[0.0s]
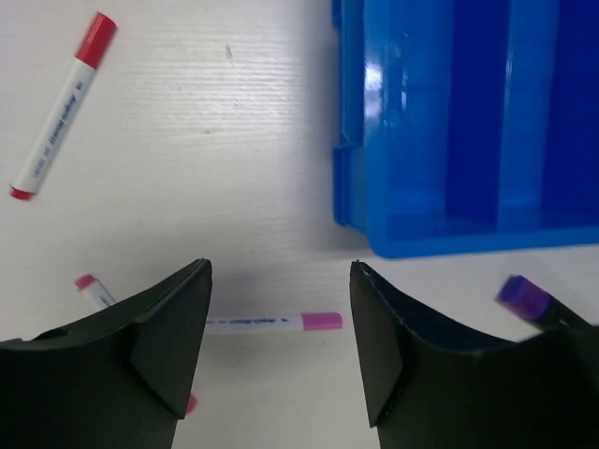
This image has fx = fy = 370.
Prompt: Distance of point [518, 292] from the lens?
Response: Around 0.286 metres.

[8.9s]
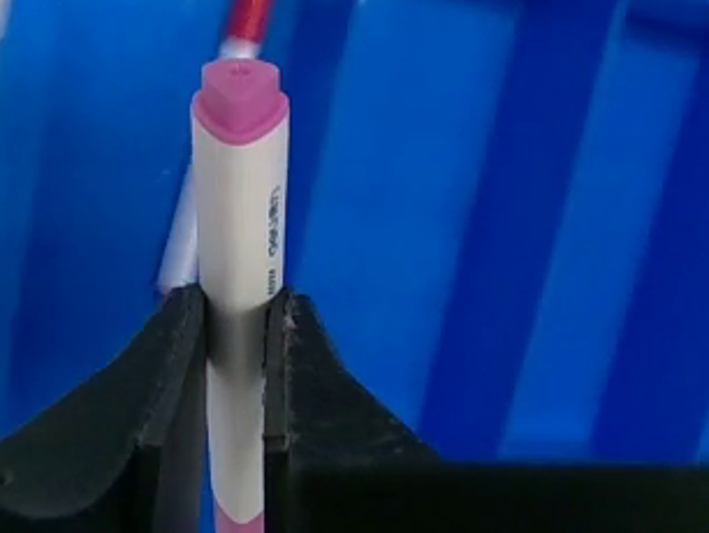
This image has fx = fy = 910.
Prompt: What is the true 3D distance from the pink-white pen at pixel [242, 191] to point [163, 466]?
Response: Around 0.058 metres.

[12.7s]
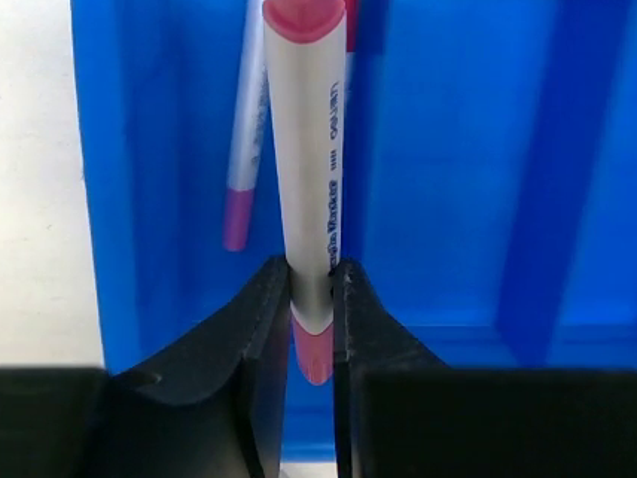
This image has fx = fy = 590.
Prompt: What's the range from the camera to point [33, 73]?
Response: Around 0.241 metres.

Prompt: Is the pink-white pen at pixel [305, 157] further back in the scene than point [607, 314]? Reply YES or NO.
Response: NO.

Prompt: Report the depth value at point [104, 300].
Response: Around 0.199 metres.

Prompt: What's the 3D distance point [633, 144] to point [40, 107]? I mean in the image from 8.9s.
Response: Around 0.239 metres.

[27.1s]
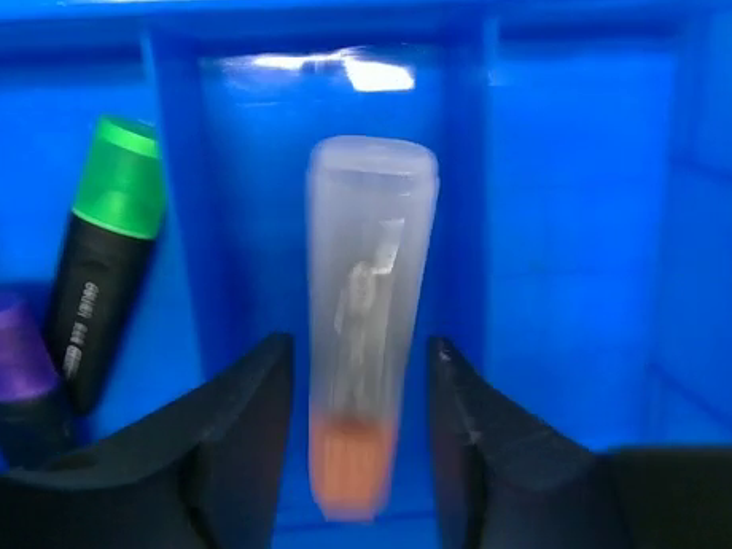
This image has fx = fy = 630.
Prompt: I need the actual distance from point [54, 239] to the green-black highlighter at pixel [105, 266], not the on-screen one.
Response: Around 0.026 metres.

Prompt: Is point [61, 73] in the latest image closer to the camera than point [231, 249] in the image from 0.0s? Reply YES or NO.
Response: YES.

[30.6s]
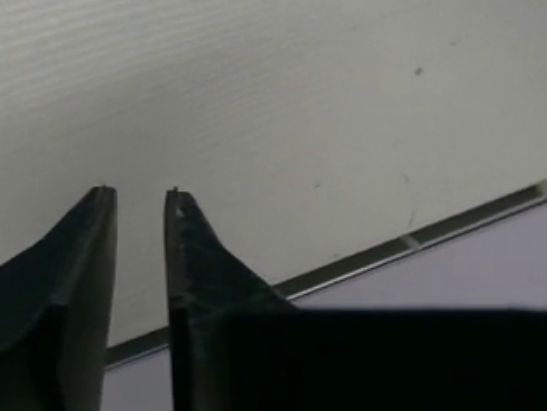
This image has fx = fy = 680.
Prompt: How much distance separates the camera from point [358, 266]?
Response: Around 0.302 metres.

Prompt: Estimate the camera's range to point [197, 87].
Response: Around 0.251 metres.

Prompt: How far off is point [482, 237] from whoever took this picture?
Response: Around 0.311 metres.

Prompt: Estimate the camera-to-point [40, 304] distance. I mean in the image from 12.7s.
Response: Around 0.291 metres.

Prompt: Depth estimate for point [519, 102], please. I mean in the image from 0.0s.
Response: Around 0.267 metres.

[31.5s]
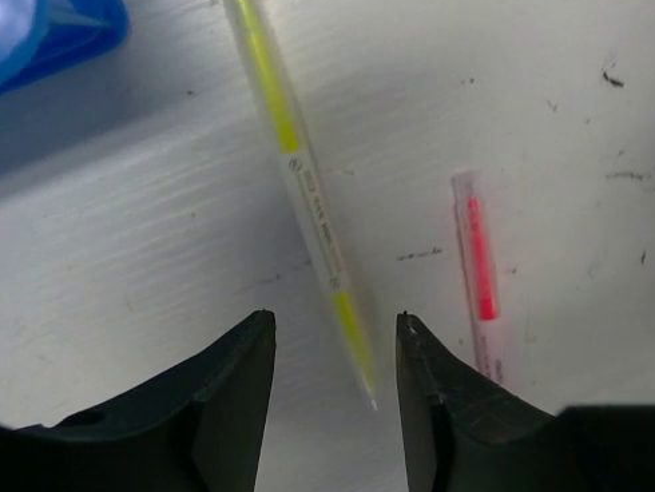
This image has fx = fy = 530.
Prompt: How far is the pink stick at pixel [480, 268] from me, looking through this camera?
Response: Around 0.185 metres.

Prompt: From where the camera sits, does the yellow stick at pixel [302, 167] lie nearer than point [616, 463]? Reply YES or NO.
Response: NO.

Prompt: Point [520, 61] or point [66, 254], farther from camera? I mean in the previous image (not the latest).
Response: Point [520, 61].

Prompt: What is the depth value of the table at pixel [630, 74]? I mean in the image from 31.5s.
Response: Around 0.169 metres.

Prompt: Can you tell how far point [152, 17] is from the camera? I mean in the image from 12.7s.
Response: Around 0.199 metres.

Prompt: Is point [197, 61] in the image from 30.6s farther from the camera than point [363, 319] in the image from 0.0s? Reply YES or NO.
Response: YES.

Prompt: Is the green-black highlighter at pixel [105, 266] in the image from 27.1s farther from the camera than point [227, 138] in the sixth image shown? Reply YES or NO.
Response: YES.

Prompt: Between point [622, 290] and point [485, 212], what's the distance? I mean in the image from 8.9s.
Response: Around 0.082 metres.

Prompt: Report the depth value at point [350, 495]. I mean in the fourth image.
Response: Around 0.169 metres.

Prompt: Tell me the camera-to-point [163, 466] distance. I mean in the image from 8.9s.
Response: Around 0.078 metres.

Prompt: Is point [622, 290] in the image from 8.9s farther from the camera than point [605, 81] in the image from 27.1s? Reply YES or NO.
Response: YES.

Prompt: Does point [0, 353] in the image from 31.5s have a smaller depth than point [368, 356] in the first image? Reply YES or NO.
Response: NO.

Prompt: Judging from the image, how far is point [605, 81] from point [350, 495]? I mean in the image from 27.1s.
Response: Around 0.159 metres.

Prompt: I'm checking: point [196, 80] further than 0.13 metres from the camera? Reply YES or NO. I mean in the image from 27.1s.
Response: YES.

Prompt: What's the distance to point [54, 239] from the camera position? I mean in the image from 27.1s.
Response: Around 0.214 metres.

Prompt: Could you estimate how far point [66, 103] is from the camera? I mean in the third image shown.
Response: Around 0.248 metres.

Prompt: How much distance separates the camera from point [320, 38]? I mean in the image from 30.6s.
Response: Around 0.258 metres.

